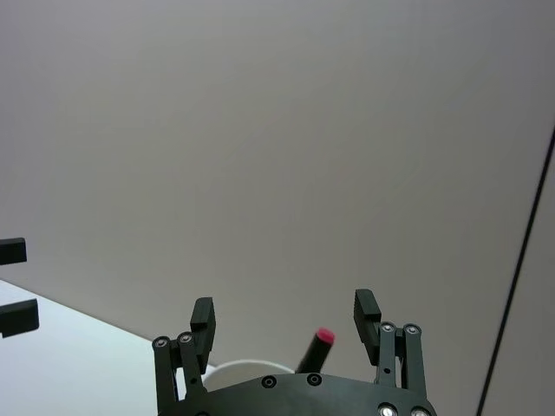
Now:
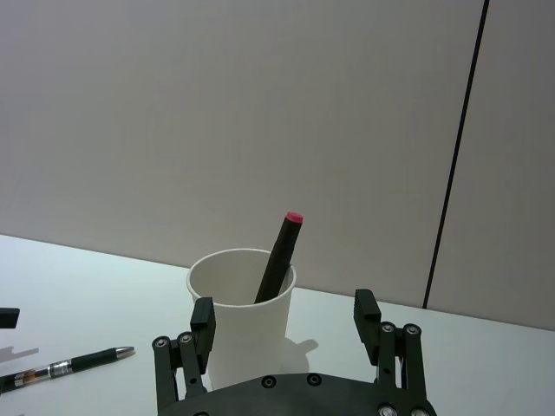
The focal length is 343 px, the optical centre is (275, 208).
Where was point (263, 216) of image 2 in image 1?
[287, 316]
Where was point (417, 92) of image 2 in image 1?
[476, 214]
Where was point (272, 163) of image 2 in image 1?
[307, 261]
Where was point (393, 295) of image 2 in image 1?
out of view
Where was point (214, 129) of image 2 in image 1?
[252, 216]
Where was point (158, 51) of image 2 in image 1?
[211, 133]
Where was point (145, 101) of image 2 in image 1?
[187, 177]
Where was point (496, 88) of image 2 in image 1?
out of view
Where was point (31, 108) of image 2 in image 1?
[78, 165]
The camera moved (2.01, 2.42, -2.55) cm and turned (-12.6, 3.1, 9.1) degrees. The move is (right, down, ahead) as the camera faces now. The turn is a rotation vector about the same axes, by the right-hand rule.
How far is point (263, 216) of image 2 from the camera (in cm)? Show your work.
In image 1: (287, 316)
Lens distortion: small
Corrected for the turn = (287, 316) rotated by (12.6, -3.1, -9.1) degrees = (279, 236)
Shift in y = 236 − 216 = 20 px
Pixels from centre = 236 − 208 = 28 px
Depth = (focal length × move down − pixels from centre × move ahead) ÷ shift = (343 × 2.42 − 28 × (-2.55)) ÷ 20 = (830.06 − (-71.4)) ÷ 20 = 901.46 ÷ 20 = 45.1 cm
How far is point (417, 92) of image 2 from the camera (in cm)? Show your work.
In image 1: (476, 214)
Lens distortion: small
Corrected for the turn = (476, 214) rotated by (12.6, -3.1, -9.1) degrees = (450, 108)
Shift in x = 450 − 417 = 33 px
Pixels from centre = 450 − 275 = 175 px
Depth = (focal length × move right − pixels from centre × move ahead) ÷ shift = (343 × 2.01 − 175 × (-2.55)) ÷ 33 = (689.43 − (-446.25)) ÷ 33 = 1135.68 ÷ 33 = 34.4 cm
